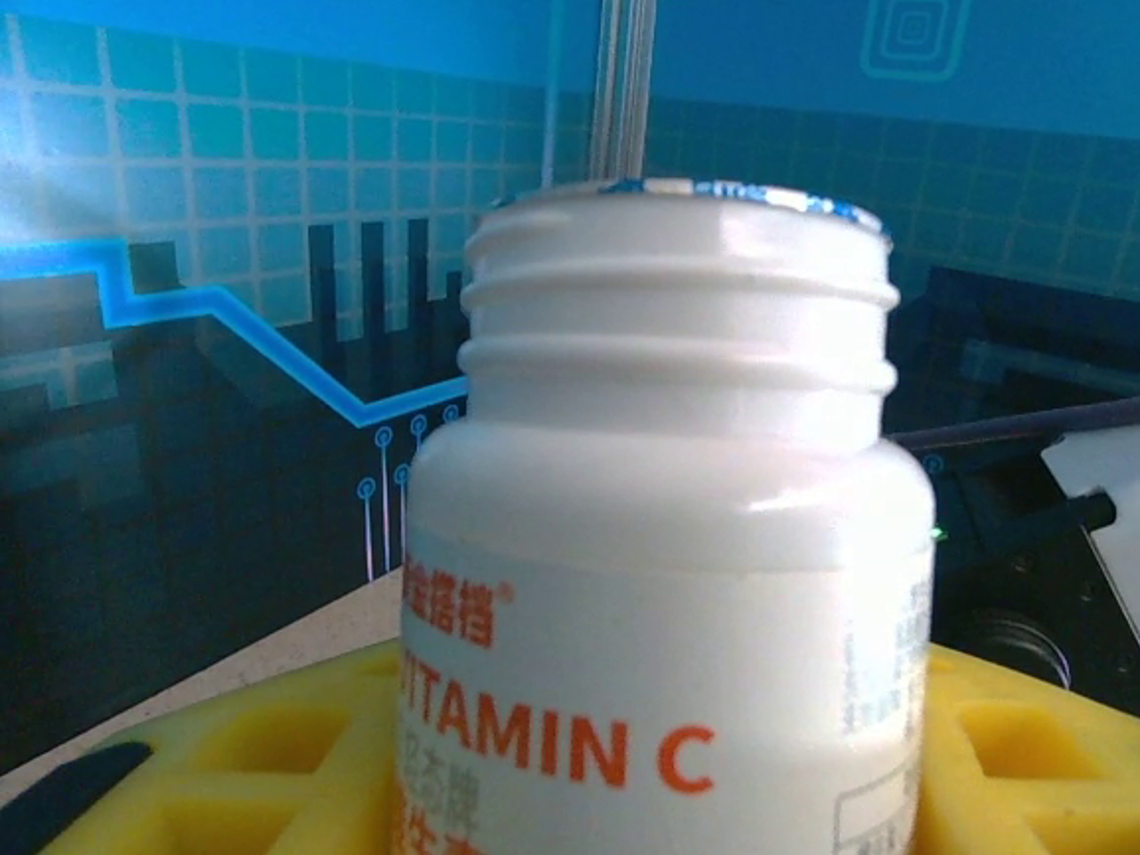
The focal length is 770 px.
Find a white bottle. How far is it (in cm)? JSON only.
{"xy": [668, 567], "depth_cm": 4.7}
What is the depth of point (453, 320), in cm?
64.8
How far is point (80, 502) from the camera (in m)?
0.432
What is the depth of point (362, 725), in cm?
6.7
